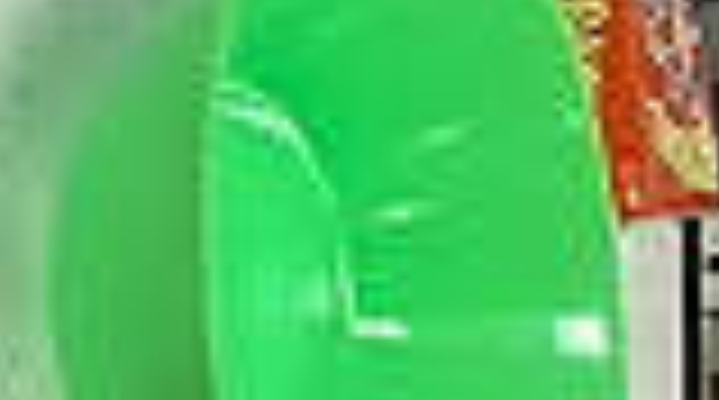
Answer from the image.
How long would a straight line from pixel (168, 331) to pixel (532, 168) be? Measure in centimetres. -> about 13.8 centimetres
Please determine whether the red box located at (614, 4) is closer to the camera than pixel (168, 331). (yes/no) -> no
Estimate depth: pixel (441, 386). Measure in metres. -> about 0.230 metres
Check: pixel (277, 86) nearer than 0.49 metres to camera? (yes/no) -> yes
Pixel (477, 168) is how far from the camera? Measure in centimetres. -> about 22.9 centimetres
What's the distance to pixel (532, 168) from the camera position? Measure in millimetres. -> about 219 millimetres
